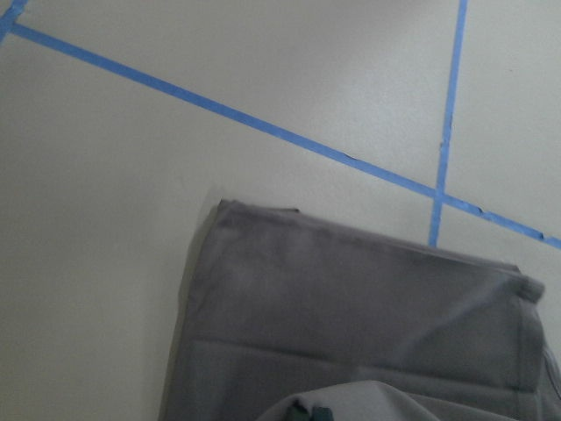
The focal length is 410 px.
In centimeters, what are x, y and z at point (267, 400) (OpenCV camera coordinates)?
(-0.9, 12.9, 28.0)

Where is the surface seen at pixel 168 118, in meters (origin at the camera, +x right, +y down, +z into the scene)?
(-0.088, -0.074, 0.320)

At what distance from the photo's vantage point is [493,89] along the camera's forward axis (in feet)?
1.402

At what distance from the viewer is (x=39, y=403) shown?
0.249 m

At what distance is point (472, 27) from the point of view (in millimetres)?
442

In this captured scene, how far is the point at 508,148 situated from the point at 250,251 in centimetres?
29.1

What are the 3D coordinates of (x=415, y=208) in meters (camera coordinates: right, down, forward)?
(0.120, -0.004, 0.362)

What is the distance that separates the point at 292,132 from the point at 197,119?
7.9cm

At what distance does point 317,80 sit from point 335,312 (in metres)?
0.205

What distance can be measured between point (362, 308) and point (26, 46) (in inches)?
12.71

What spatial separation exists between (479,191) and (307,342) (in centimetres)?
22.3

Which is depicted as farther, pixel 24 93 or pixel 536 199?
pixel 536 199

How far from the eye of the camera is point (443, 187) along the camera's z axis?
1.235 ft

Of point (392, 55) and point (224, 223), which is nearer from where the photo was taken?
point (224, 223)

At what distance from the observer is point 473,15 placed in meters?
0.448

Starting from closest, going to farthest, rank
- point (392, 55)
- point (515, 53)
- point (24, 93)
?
point (24, 93) → point (392, 55) → point (515, 53)

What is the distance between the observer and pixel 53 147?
29.0 cm

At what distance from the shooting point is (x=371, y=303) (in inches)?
12.61

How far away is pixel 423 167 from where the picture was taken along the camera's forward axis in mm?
376

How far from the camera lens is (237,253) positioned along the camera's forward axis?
0.302m

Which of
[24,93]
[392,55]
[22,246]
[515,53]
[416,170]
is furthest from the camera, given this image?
[515,53]

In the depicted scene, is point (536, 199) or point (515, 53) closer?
point (536, 199)

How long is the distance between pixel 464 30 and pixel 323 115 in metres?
0.209
